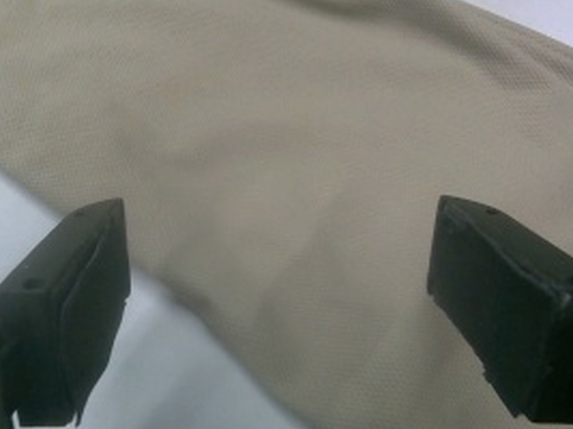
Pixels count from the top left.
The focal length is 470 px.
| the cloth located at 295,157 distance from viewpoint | 5.8 inches |
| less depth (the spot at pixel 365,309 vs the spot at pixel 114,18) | the spot at pixel 365,309 |
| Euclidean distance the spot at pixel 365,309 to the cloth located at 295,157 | 2.0 inches |
